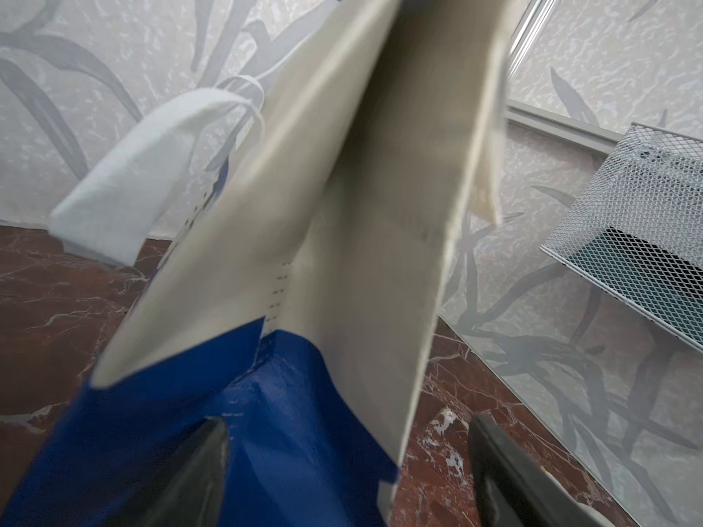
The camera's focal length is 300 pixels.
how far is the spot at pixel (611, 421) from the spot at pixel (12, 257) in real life 787 mm or so.
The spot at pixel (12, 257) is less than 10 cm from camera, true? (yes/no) No.
